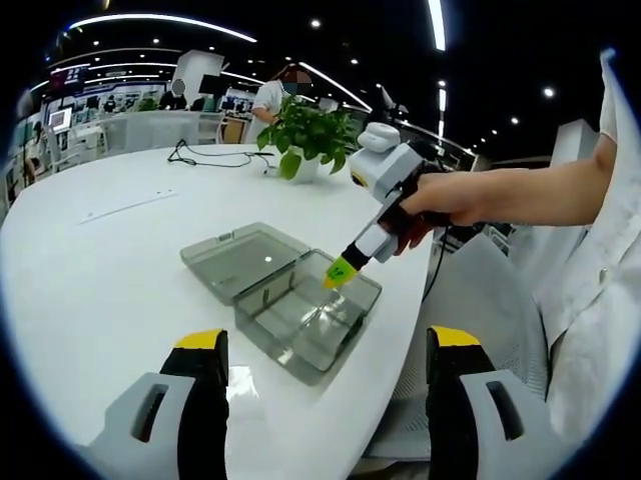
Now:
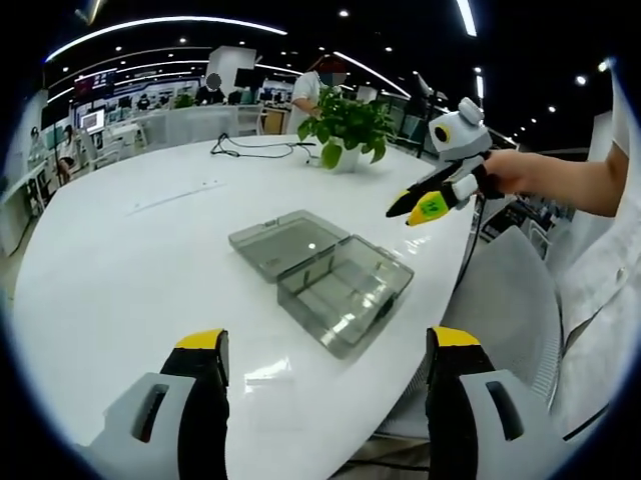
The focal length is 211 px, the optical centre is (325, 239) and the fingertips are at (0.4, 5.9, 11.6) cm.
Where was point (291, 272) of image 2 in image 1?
[249, 292]
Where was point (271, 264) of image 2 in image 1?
[227, 283]
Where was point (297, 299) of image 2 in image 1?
[257, 322]
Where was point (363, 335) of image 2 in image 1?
[333, 360]
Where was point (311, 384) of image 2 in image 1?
[283, 414]
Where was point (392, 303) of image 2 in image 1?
[361, 322]
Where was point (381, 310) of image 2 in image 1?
[350, 331]
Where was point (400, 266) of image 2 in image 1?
[366, 281]
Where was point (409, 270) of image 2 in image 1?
[376, 285]
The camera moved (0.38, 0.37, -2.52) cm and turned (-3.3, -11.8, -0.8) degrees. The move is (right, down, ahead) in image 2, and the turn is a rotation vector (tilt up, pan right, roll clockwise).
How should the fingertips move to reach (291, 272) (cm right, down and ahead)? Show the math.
In image 1: (249, 292)
Lens distortion: small
Without the rotation = (249, 292) rotated by (3.3, 11.8, 0.8) degrees = (295, 276)
Disparity in x = 295 - 291 = 4 px, too small to triangulate
Depth ≈ 25.3 cm
Right of the camera = (x - centre x) * depth / focal length = (291 - 325) * 25.3 / 211 = -4.1 cm
Down from the camera = (y - centre y) * depth / focal length = (272 - 239) * 25.3 / 211 = 4.0 cm
Offset = (right, down, depth) - fingertips = (-4.1, 4.0, 25.3) - (0.4, 5.9, 11.6) = (-4.5, -1.9, 13.7) cm
Would the fingertips close on that exact spot? no
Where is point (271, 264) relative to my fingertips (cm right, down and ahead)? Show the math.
In image 1: (227, 283)
Lens distortion: small
Without the rotation = (227, 283) rotated by (3.3, 11.8, 0.8) degrees = (276, 267)
Disparity in x = 276 - 271 = 5 px, too small to triangulate
Depth ≈ 26.9 cm
Right of the camera ≈ -7.0 cm
Down from the camera ≈ 3.3 cm
Offset = (right, down, depth) - fingertips = (-7.0, 3.3, 26.9) - (0.4, 5.9, 11.6) = (-7.4, -2.6, 15.3) cm
Would the fingertips close on that exact spot? no
